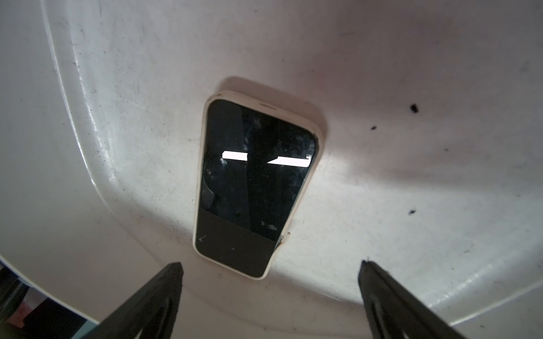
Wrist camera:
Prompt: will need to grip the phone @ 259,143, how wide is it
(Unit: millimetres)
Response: 76 mm

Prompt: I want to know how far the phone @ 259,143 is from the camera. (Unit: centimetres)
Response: 12 cm

